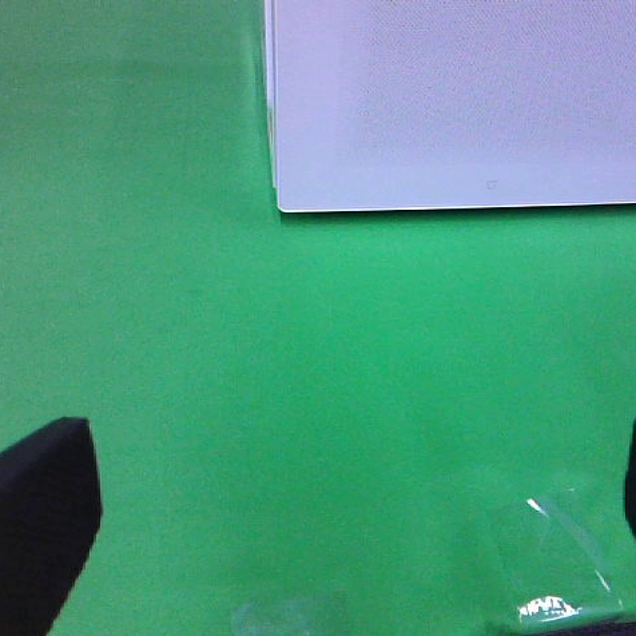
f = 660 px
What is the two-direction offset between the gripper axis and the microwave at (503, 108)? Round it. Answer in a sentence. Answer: Shift 4 inches to the right and 1 inch up.
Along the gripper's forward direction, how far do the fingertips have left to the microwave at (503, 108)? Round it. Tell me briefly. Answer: Around 16 inches forward.
